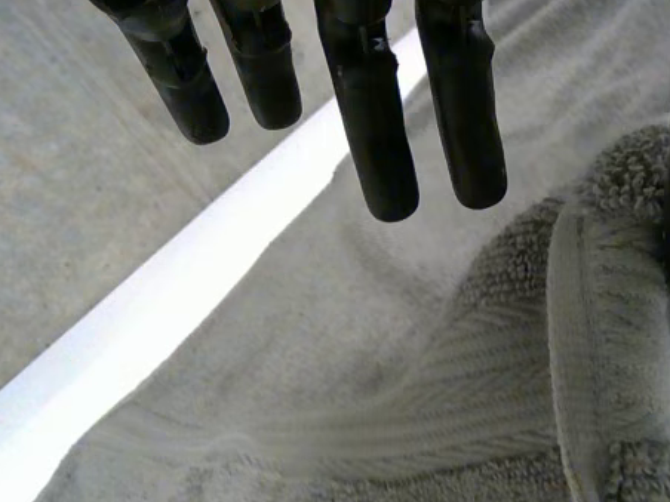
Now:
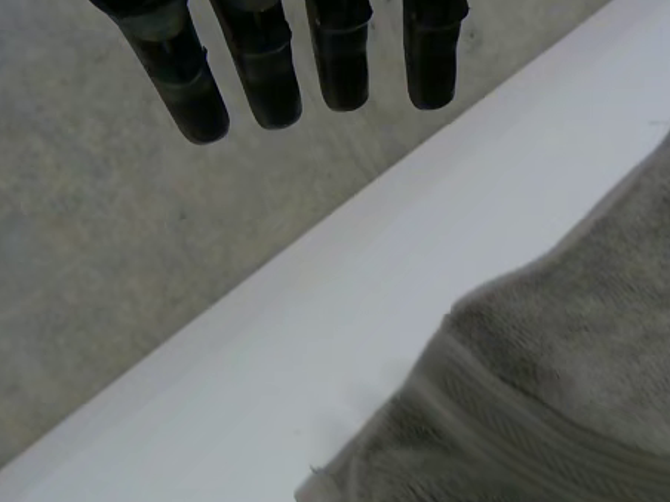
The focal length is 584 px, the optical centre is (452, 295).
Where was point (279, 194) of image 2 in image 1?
[99, 231]
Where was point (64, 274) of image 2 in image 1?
out of view
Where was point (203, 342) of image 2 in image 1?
[23, 403]
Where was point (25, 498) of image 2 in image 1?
out of view
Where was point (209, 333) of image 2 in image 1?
[30, 393]
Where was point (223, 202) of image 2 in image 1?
[31, 245]
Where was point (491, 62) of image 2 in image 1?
[317, 77]
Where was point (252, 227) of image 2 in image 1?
[71, 269]
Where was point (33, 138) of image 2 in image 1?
out of view
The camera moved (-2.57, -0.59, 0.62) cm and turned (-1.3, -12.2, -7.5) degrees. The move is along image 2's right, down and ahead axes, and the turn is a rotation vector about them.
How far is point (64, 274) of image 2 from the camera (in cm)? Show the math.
Match in image 1: out of view, so can't triangulate
Depth by eye: about 59.1 cm
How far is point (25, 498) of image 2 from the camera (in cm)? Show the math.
Match in image 1: out of view, so can't triangulate
Depth by eye: about 49.9 cm
